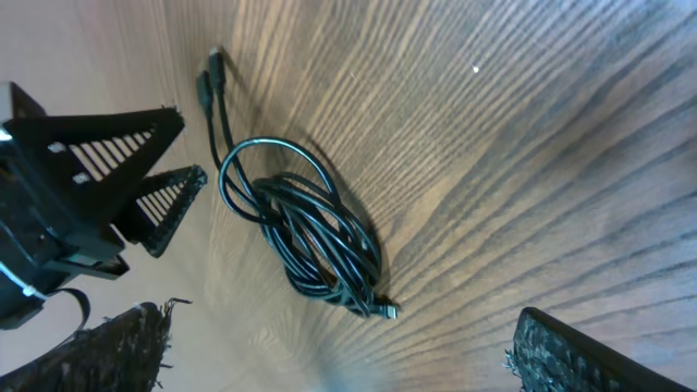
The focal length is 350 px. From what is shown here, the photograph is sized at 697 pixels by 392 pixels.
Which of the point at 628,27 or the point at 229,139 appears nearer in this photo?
the point at 628,27

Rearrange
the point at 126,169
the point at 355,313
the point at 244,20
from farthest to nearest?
1. the point at 355,313
2. the point at 244,20
3. the point at 126,169

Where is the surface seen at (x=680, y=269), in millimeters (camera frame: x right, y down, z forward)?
(102, 23, 107)

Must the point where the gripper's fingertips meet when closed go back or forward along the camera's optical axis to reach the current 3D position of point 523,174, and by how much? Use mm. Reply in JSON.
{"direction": "forward", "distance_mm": 36}

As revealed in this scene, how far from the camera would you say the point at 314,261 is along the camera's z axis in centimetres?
27.5

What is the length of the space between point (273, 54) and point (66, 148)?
4.86 inches

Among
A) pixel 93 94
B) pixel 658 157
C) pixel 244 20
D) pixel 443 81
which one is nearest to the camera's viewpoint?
pixel 658 157

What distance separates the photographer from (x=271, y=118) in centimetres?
24.6

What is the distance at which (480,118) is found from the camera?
13.3cm

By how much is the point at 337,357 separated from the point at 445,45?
0.330 metres

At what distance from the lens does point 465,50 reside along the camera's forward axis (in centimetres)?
12.6

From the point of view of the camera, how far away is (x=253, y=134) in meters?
0.277

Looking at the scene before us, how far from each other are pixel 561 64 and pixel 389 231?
0.123 metres

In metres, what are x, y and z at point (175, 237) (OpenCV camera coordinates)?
(-0.382, 0.098, 0.795)

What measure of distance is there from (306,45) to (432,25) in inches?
3.09

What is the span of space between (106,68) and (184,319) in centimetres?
64.0

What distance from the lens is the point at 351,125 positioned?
0.189 meters

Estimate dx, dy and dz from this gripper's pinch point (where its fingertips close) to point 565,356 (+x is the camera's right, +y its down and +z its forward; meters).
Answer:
(0.046, -0.001, -0.022)

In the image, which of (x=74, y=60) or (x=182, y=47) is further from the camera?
(x=74, y=60)

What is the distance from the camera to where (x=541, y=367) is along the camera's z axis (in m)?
0.082

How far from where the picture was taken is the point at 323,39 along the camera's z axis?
175 mm

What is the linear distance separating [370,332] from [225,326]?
2.153 ft

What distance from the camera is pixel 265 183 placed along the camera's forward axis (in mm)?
234

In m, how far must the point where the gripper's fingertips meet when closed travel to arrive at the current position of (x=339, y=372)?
0.329

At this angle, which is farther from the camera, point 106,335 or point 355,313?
point 355,313

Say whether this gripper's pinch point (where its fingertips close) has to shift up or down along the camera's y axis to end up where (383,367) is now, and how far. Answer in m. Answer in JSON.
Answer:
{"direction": "down", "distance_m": 0.110}

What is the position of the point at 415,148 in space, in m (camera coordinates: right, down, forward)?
(0.032, -0.021, 0.163)
